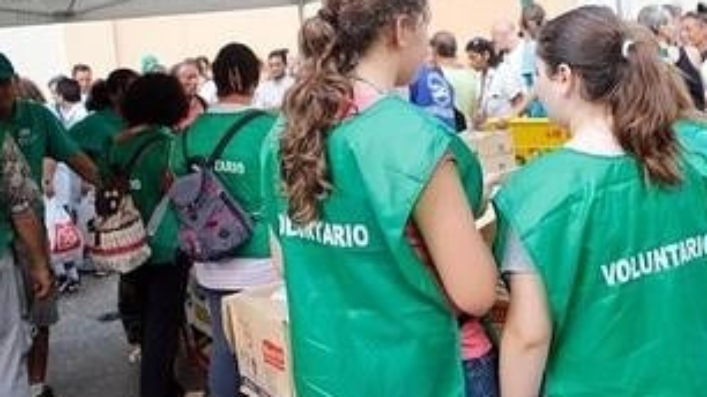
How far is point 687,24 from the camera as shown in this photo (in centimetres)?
707

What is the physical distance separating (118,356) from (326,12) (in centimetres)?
467

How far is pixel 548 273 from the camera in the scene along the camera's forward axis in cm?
180

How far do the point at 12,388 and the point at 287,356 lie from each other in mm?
1738

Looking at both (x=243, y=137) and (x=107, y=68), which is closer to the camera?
(x=243, y=137)

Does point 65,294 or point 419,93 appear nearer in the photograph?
point 419,93

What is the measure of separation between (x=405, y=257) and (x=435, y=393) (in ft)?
0.97

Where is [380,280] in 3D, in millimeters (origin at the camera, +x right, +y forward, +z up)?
(58, 1951, -170)

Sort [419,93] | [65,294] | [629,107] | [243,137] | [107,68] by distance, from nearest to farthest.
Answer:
[629,107], [243,137], [419,93], [65,294], [107,68]

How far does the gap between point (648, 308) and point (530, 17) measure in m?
6.38

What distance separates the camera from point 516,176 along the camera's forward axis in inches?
73.5

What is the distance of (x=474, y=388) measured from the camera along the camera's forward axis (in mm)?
2015

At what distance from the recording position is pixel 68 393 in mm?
5610

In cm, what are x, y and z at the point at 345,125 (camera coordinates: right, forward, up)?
(-1, 192, 15)

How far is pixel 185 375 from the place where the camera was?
4.97 metres

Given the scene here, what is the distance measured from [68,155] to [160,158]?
916 mm

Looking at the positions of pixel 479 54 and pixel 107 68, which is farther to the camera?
pixel 107 68

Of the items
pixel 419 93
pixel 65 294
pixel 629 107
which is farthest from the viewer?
pixel 65 294

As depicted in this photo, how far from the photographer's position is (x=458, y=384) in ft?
6.43

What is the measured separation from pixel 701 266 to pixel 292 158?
0.88m

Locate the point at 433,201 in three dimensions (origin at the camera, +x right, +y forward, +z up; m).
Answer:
(0.16, 1.84, -0.01)

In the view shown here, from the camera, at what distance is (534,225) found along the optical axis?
1780mm

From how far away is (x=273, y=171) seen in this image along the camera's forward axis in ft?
7.07
